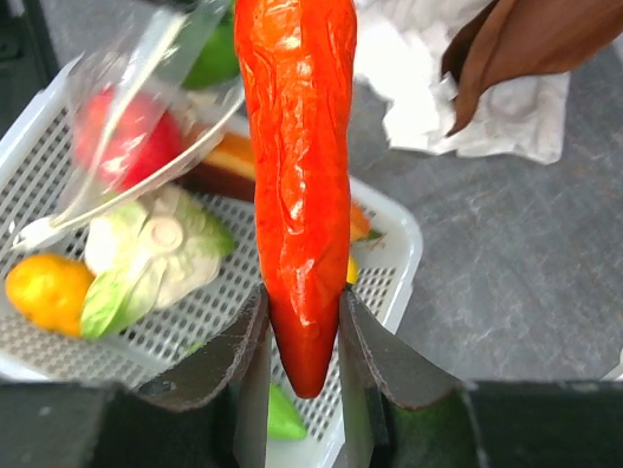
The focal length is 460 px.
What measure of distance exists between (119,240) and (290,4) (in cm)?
29.6

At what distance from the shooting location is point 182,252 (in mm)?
402

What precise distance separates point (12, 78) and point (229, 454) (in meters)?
0.546

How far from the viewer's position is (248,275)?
48.0cm

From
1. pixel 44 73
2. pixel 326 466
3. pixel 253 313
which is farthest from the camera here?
pixel 44 73

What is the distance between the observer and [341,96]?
0.490ft

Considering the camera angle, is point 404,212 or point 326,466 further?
point 404,212

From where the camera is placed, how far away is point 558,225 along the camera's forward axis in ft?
1.859

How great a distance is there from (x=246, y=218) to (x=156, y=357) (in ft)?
0.544

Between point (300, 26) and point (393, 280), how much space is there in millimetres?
301

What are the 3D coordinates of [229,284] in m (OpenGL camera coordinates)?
(-0.084, -0.052, -0.474)

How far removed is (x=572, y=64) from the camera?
0.571 metres

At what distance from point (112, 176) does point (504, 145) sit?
47.2 cm

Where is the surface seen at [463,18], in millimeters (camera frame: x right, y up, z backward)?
(188, 265, -566)

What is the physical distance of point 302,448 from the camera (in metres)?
0.385

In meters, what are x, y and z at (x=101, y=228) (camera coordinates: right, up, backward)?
(-0.176, 0.004, -0.385)

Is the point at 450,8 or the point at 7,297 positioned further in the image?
the point at 450,8

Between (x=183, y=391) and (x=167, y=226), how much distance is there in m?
0.340

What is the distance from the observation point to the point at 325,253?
13.6 cm

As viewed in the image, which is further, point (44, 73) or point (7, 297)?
point (44, 73)

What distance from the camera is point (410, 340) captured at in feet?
1.657

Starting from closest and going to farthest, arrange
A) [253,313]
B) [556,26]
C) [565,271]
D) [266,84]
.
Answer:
[253,313]
[266,84]
[556,26]
[565,271]

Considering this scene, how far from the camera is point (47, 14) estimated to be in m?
0.500
